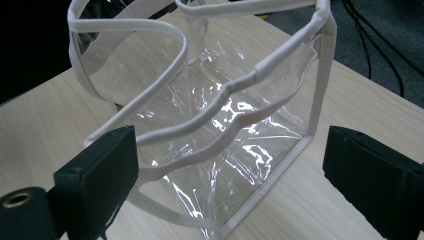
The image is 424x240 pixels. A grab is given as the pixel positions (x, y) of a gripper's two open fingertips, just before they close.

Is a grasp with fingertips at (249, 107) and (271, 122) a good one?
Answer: Yes

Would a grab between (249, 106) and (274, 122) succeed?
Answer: Yes

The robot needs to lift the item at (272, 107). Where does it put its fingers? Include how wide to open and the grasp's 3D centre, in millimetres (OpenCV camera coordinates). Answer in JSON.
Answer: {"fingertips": [[237, 106], [274, 131]], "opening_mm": 58, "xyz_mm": [54, -2, 275]}

